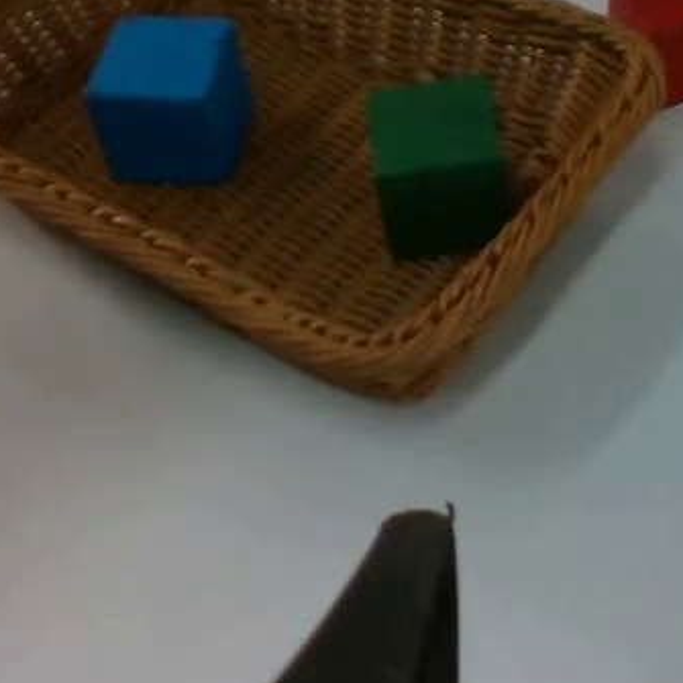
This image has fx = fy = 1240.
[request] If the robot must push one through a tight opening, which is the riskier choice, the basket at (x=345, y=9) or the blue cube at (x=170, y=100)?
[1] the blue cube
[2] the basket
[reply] 2
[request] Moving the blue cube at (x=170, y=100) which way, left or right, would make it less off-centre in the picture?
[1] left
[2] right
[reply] 2
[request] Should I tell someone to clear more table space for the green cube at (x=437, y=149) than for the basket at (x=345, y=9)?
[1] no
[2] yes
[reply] 1
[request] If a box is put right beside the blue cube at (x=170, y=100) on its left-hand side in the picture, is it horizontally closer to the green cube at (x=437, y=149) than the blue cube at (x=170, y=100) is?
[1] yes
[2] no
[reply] 2
